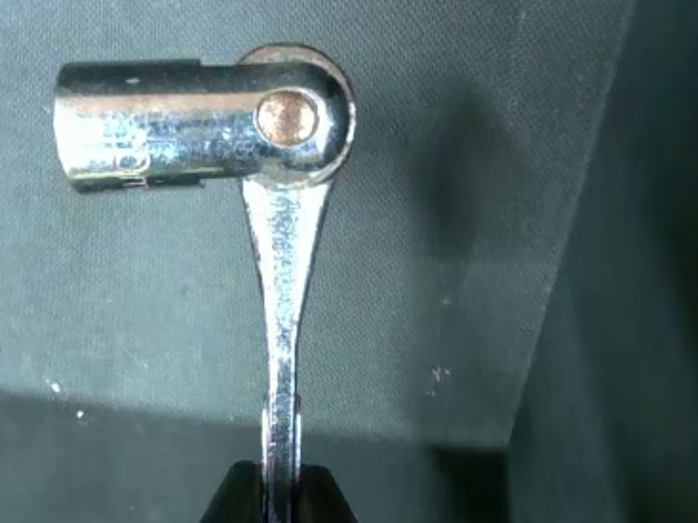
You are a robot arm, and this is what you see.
[request] how much further is the spot at pixel (221, 251) than the spot at pixel (259, 124) from the cam
Measure in inches. Digits only.
[reply] 2.4
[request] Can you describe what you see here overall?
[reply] A shiny metal tool with a hinged, cylindrical head sits in the middle of the view, with its head turned to the left. Its narrow shaft runs down to dark gripper tips at the bottom edge. Behind it is a dull, grey-green textured surface with shadows and a few pale specks.
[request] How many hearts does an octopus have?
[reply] An octopus has three hearts.
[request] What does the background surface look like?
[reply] Dull grey-green with a fine texture
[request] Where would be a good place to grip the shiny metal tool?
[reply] Around its narrow shaft
